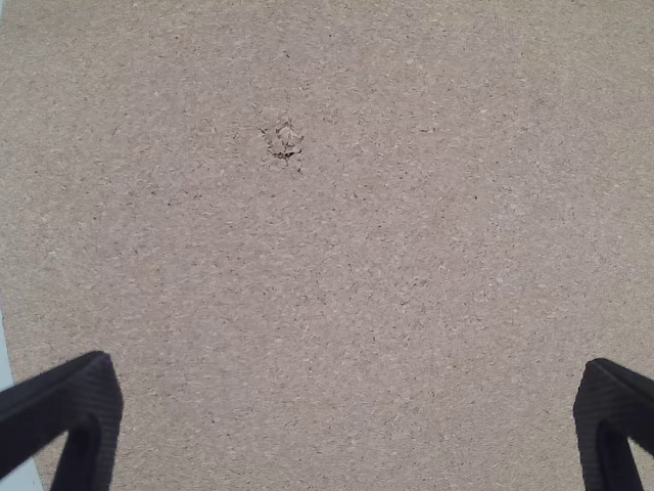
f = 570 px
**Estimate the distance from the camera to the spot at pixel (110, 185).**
18.3 centimeters.

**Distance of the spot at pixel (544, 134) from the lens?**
20.6 centimeters.

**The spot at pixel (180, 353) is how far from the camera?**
19.2 centimeters.

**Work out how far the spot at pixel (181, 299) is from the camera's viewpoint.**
19.0 centimeters.

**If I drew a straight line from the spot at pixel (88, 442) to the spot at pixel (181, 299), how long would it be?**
11.0 centimeters.

